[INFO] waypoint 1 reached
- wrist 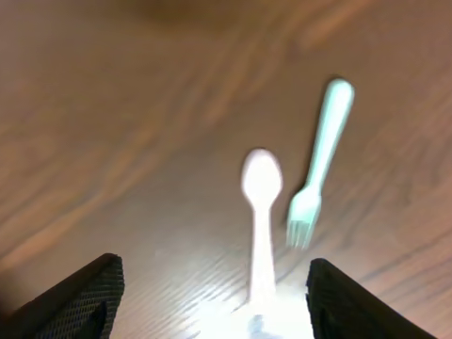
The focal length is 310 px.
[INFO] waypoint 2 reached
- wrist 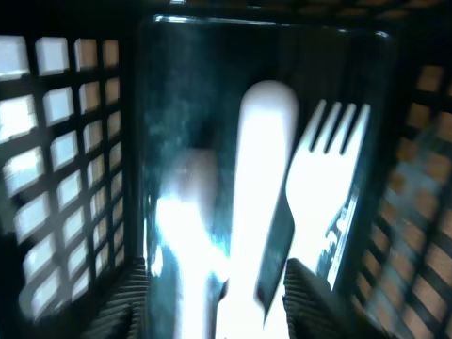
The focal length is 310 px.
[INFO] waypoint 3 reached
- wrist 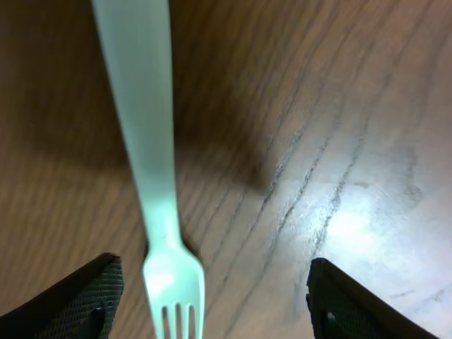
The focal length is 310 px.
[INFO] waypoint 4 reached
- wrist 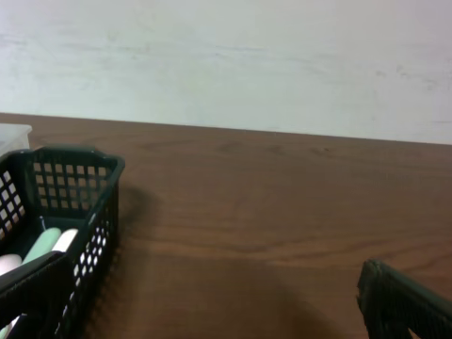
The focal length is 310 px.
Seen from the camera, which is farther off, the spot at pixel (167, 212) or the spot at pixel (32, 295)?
The spot at pixel (167, 212)
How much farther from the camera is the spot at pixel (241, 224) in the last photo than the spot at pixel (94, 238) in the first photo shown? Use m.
0.082m
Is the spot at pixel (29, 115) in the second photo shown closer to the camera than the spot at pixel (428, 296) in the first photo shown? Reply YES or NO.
YES
